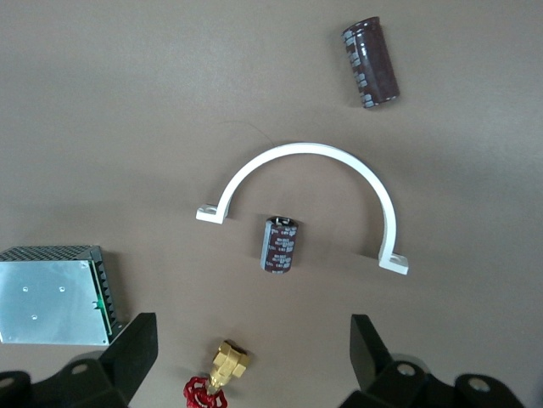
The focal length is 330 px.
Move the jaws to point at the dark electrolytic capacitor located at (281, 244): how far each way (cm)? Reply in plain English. That's 1.6cm right and 1.8cm up.
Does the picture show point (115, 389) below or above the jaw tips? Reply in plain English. Point (115, 389) appears below the jaw tips in the picture.
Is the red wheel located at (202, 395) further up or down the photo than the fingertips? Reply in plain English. The red wheel located at (202, 395) is further down in the photo.
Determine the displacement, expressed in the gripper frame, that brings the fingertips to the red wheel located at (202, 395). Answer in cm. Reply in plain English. It needs 6.9cm left, 16.0cm down and 18.1cm forward.
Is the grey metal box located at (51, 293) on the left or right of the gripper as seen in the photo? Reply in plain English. That's left.
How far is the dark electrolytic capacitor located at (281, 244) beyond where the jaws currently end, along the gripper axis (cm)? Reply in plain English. Looks like 13.4cm.
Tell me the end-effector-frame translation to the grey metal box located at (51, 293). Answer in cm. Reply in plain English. It's 21.6cm left, 4.0cm down and 16.3cm forward.
